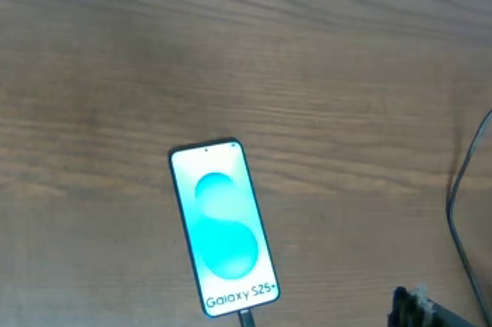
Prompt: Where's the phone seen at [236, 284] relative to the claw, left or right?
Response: right

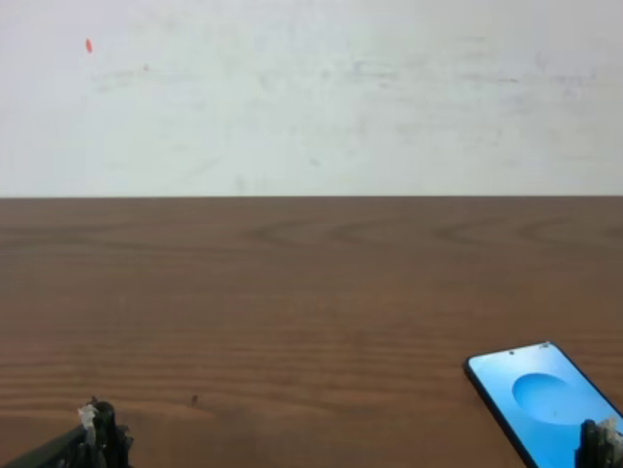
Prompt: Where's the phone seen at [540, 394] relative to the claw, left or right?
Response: right

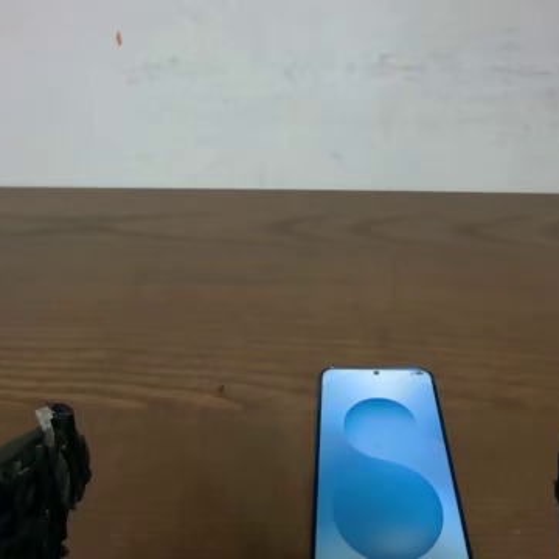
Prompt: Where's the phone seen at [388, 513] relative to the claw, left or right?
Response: right

